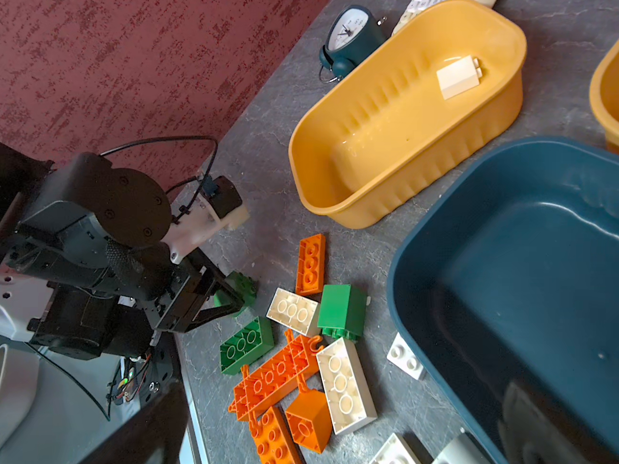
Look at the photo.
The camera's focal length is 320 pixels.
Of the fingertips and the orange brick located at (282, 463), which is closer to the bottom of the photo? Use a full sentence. The orange brick located at (282, 463) is closer to the bottom edge than the fingertips.
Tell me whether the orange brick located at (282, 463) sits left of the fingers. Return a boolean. true
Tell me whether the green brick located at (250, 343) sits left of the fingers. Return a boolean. true
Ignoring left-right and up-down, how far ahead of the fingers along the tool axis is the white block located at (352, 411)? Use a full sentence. The approach-axis offset between the TCP and the white block located at (352, 411) is 4.2 in.
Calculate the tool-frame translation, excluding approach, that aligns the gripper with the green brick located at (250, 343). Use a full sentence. The sideways and vertical offset from the gripper's axis to the green brick located at (250, 343) is 3.9 in to the left and 7.2 in down.
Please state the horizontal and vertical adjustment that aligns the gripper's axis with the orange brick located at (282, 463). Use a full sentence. The alignment correction needed for the orange brick located at (282, 463) in gripper coordinates is 2.0 in to the left and 8.6 in down.
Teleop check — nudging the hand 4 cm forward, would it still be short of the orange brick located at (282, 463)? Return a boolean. true
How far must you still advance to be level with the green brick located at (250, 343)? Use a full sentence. In the gripper's forward direction, the gap from the tips to the green brick located at (250, 343) measures 7.8 in.
